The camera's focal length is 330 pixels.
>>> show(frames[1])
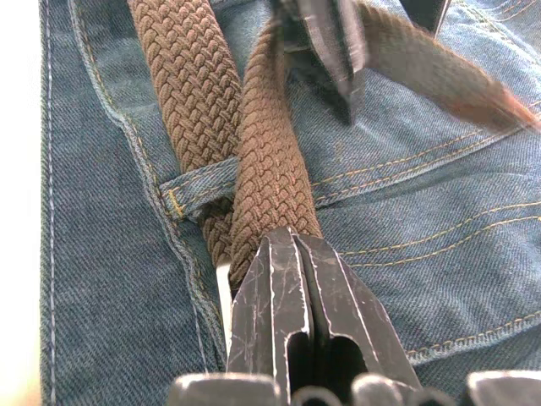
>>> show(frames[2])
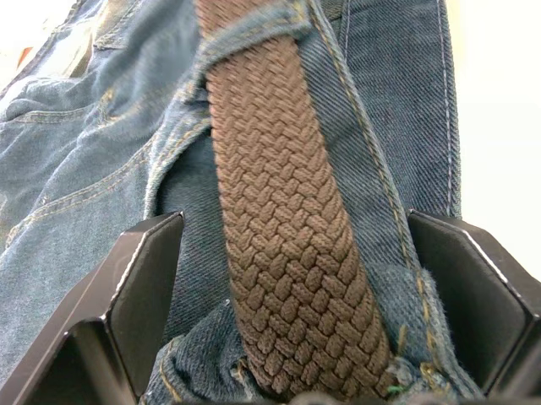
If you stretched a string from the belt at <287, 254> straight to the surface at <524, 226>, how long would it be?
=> Around 0.06 m.
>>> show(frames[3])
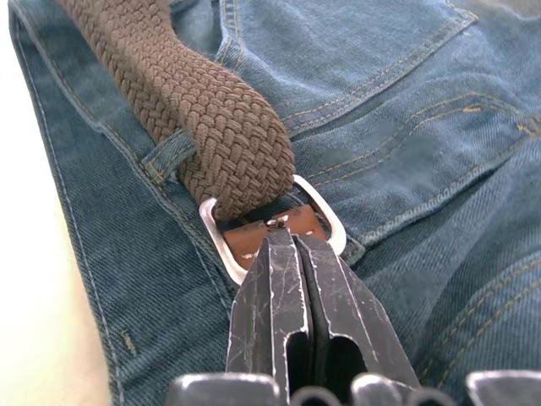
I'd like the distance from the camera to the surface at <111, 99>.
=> Approximately 0.15 m.
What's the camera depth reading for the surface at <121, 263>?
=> Close to 0.11 m.
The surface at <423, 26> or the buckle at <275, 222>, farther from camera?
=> The surface at <423, 26> lies farther out.
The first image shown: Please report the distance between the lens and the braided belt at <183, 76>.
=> It's about 0.11 m away.
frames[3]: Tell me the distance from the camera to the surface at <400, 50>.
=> 0.19 m, roughly.
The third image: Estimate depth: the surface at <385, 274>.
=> Around 0.11 m.
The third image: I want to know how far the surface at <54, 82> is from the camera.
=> Depth: 0.16 m.
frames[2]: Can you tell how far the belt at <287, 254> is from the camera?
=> Estimated at 0.08 m.
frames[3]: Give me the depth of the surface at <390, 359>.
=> I'd say 0.06 m.
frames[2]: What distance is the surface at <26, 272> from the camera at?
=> That's 0.18 m.
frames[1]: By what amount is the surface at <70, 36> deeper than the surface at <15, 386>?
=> 0.05 m.
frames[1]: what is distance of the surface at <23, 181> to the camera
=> 0.11 m from the camera.
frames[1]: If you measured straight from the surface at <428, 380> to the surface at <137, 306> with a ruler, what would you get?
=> That's roughly 0.09 m.
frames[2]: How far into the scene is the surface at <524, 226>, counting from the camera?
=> Looks like 0.08 m.
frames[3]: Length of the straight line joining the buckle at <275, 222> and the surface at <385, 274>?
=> Somewhere around 0.04 m.
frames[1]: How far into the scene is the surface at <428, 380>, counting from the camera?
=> About 0.09 m from the camera.
